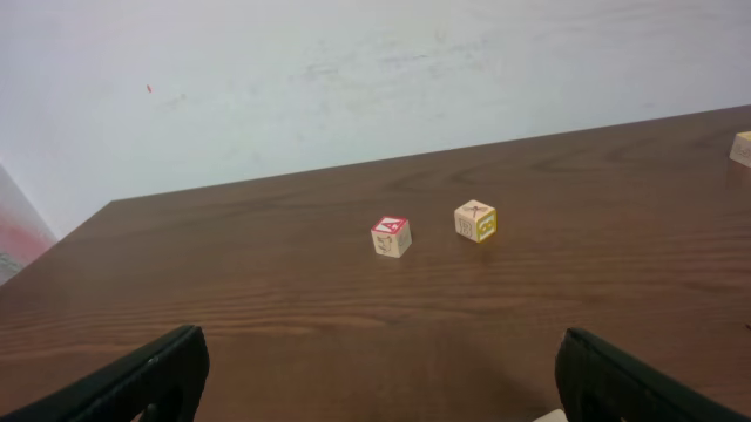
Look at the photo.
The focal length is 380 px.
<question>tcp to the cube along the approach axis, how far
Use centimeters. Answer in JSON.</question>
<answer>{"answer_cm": 26.2}</answer>
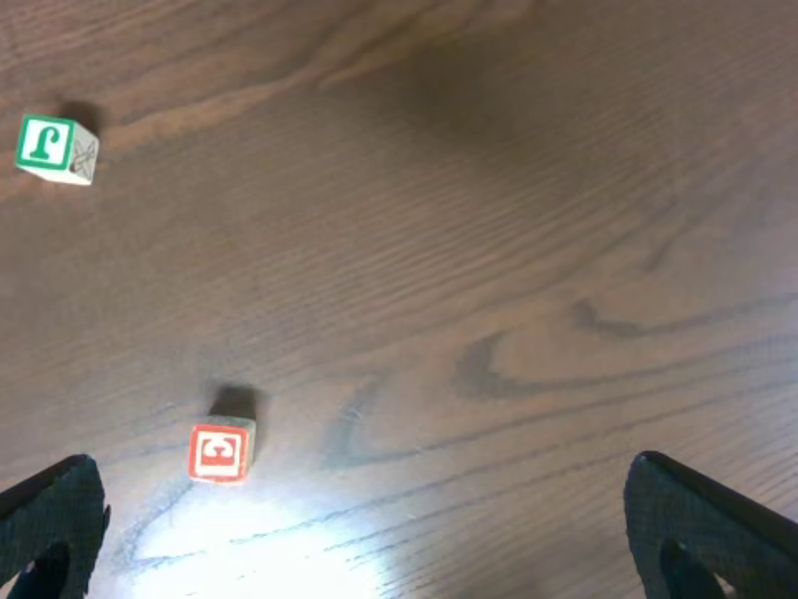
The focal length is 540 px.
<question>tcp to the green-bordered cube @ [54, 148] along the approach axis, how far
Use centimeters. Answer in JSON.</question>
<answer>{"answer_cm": 23.1}</answer>
